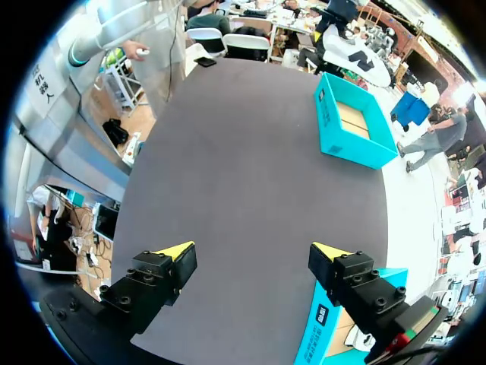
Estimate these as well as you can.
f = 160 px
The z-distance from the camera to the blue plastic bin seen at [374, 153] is 44.6 cm.
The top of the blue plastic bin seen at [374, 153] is 14.1 cm above the table.
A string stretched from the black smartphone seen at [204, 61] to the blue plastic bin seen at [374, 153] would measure 95.1 cm.
